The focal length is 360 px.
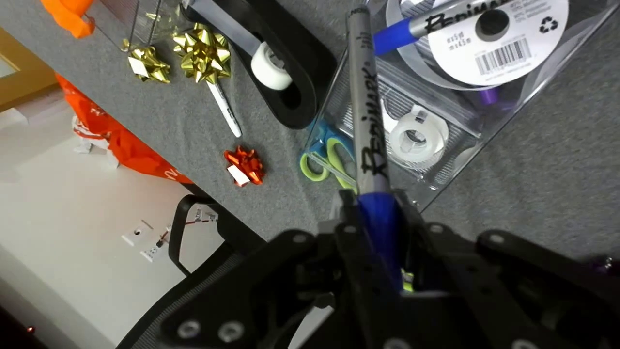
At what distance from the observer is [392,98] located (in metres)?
0.329

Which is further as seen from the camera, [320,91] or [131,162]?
[131,162]

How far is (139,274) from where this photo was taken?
1.783 m

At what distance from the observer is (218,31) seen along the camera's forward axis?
1.158 ft

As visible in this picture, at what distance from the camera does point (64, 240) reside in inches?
69.54

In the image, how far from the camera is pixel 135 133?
25.69 inches

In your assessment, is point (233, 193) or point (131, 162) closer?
point (233, 193)

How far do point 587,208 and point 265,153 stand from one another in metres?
0.355

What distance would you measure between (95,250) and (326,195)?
68.96 inches

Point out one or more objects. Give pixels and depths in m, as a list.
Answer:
- spool (501, 55): 0.243 m
- blue marker (371, 140): 0.170 m

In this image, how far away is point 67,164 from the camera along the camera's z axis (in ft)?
6.675

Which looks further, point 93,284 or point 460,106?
point 93,284

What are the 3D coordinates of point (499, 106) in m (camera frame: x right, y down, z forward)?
(0.155, -0.057, 0.290)

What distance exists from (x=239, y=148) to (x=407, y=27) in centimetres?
30.1

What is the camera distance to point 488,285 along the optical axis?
0.300 feet

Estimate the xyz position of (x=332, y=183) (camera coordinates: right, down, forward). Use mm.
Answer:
(27, 9, 446)

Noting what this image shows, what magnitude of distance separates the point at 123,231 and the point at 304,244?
6.724ft

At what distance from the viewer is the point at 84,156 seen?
2.096 meters
